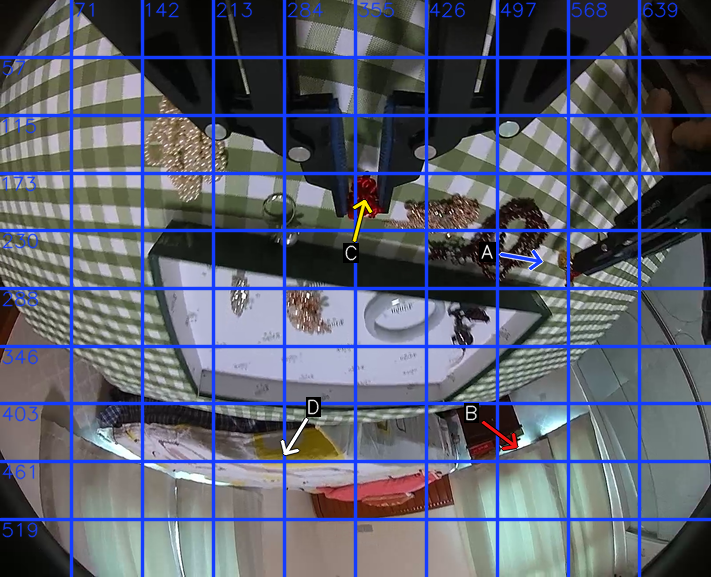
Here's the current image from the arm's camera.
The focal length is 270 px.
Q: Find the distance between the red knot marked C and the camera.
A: 12.0 cm
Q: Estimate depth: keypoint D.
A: 47.5 cm
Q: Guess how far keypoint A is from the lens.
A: 21.8 cm
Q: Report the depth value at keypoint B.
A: 172.9 cm
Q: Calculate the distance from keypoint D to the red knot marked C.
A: 58.0 cm
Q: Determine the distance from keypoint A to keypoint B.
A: 243.5 cm
